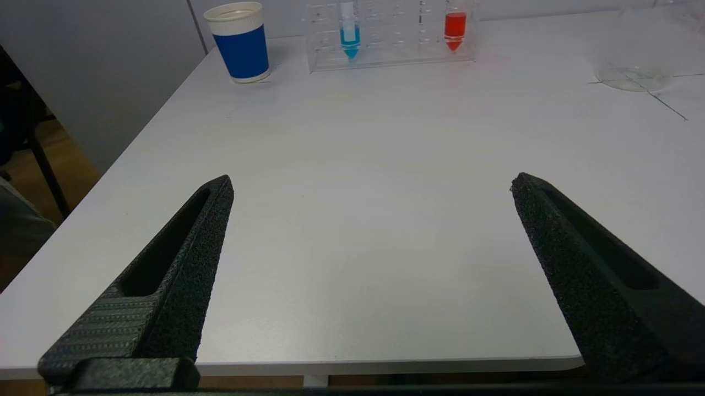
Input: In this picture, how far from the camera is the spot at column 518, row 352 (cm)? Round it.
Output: ~20 cm.
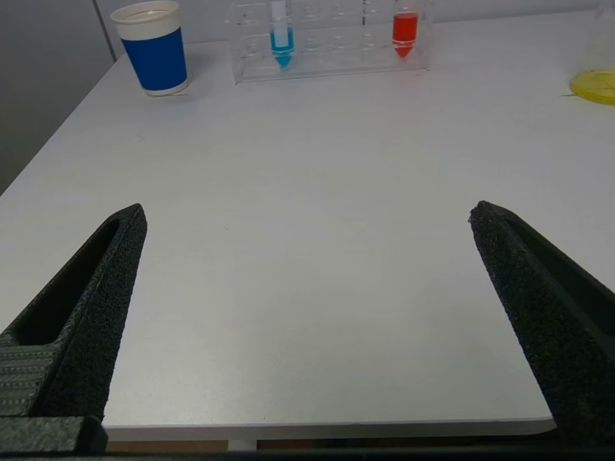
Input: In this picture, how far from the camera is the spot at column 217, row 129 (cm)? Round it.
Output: ~43 cm.
